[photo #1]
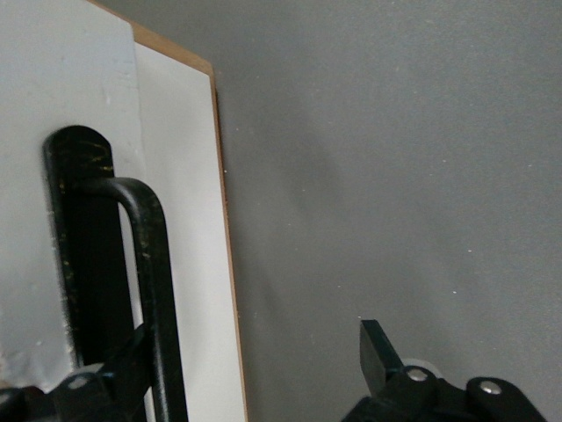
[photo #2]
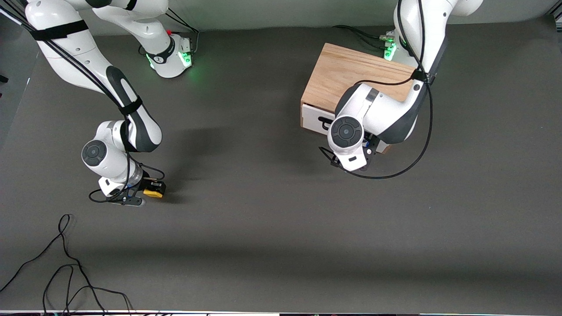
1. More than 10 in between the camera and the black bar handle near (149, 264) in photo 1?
No.
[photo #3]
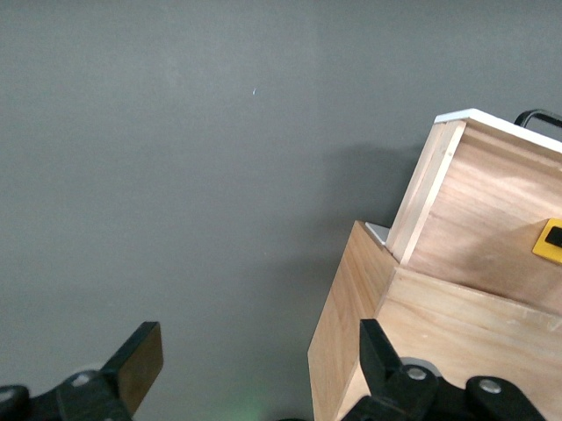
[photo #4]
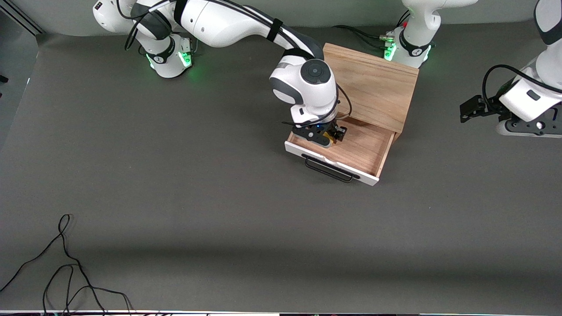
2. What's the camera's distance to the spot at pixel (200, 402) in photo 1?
9.5 in.
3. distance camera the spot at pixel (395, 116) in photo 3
20.1 in.
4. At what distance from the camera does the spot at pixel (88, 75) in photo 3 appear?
19.7 in.
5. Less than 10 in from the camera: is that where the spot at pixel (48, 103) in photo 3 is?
No.
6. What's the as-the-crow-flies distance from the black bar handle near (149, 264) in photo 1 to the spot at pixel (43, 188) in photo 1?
2.2 in.
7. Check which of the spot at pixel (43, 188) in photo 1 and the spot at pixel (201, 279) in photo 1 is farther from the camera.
The spot at pixel (201, 279) in photo 1.
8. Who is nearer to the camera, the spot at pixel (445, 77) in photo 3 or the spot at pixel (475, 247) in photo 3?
The spot at pixel (475, 247) in photo 3.
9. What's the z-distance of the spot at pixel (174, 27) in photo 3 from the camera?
19.0 in.
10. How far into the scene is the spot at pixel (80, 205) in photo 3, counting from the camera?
21.6 in.
